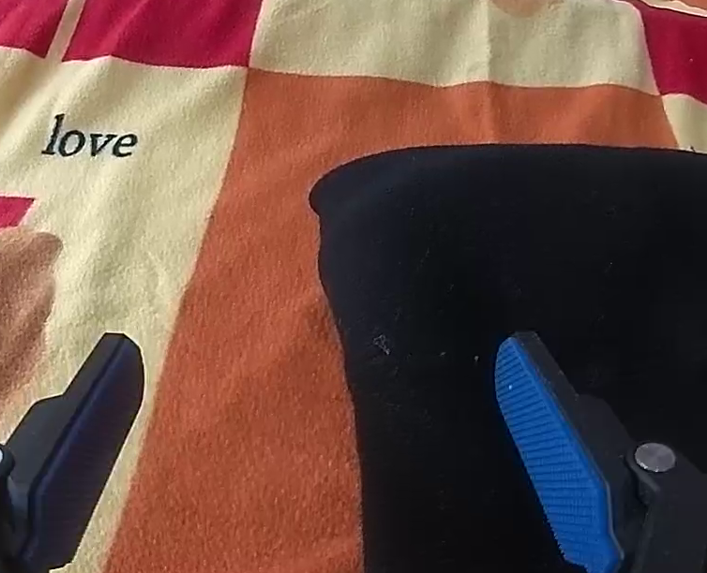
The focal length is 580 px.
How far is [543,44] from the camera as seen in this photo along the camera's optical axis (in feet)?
1.00

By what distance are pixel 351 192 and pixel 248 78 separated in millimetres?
150

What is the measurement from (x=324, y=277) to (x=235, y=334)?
5.8 cm

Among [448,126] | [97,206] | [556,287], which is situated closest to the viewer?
[556,287]

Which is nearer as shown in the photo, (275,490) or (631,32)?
(275,490)

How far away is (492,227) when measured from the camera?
16.4 centimetres

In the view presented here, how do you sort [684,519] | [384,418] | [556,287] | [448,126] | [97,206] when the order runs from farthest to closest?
1. [448,126]
2. [97,206]
3. [556,287]
4. [384,418]
5. [684,519]

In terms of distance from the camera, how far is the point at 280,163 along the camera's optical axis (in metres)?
0.27

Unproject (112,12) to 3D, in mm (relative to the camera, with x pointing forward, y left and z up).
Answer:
(297, 145, 161)

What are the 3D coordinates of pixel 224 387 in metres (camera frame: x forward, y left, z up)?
(0.191, 0.043, -0.035)

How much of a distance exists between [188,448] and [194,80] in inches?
7.93

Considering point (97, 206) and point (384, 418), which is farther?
point (97, 206)

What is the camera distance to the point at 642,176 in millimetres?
174

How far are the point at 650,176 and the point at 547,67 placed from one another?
15.7 centimetres

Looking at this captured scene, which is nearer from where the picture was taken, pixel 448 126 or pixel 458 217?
pixel 458 217

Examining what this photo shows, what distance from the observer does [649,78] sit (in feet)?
0.99

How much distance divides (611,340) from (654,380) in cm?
1.8

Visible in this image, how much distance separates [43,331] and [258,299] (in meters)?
0.09

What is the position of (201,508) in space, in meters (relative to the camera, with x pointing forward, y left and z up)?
(0.163, 0.044, -0.069)

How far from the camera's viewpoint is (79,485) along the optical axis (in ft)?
0.26

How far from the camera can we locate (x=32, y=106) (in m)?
0.28

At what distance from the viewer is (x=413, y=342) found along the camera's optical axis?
0.475ft

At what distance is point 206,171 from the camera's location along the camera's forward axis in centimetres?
26.3
